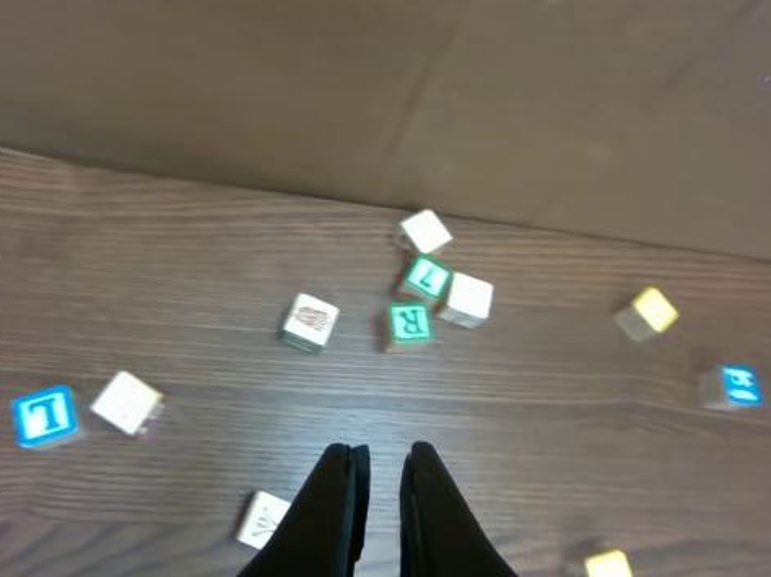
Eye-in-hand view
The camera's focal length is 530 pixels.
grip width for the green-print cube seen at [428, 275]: 3 centimeters
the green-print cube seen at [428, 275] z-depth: 42 centimeters
